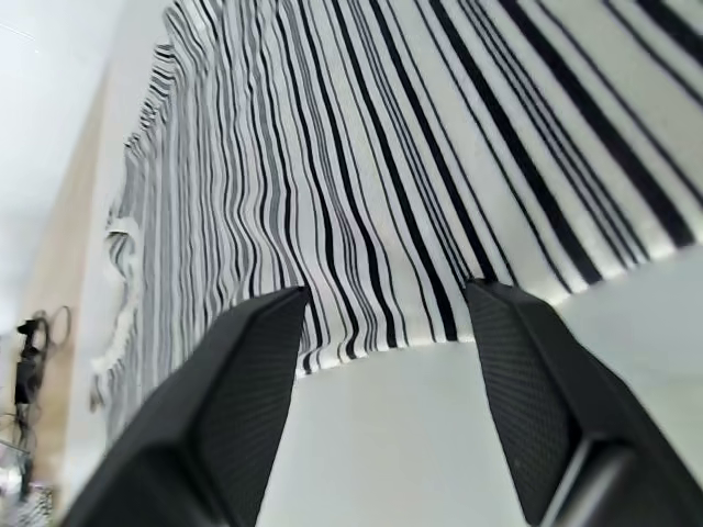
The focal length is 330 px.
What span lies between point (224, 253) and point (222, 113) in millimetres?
112

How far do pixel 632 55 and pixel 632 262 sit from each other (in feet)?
0.196

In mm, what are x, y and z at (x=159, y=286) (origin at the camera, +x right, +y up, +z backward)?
(-169, -4, -272)

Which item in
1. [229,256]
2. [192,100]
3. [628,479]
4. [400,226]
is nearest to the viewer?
[628,479]

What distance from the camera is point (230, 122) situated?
23.1 centimetres

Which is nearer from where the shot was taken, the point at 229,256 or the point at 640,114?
the point at 640,114

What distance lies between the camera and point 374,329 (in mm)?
121

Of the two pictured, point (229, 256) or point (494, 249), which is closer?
point (494, 249)

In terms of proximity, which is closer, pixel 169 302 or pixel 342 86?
pixel 342 86

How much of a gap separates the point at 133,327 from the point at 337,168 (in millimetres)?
266

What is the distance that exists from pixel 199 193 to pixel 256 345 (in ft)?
0.722

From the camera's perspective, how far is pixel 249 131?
0.683ft

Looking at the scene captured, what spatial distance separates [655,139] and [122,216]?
452 millimetres

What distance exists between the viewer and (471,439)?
10.2 cm

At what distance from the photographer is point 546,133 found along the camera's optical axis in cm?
9.5

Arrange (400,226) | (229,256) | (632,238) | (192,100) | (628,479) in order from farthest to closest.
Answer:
(192,100) > (229,256) > (400,226) > (632,238) > (628,479)

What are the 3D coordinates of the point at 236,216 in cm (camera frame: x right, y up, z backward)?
(-8.0, 4.0, -20.5)

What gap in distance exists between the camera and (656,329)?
82 mm

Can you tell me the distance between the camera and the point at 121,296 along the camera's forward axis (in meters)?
0.339

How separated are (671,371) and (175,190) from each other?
1.061ft

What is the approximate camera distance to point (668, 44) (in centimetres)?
8.8

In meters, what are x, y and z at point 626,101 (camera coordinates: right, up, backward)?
(0.072, 0.050, -0.092)

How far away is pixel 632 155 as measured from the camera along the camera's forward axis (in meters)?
0.089
